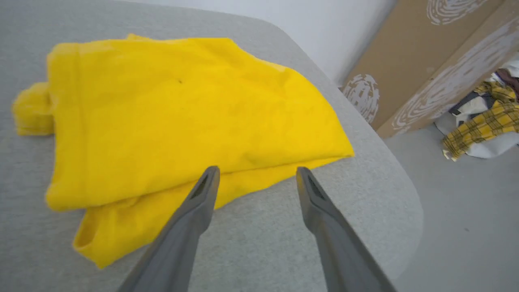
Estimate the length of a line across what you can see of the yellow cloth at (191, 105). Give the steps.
Real span ≈ 20.5 cm
Edge pixels: (54, 167), (282, 66)
Span in pixels = √((282 - 54)² + (167 - 66)²) = 249 px
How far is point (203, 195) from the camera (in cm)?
8.5
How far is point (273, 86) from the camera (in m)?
0.20
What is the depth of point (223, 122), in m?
0.16
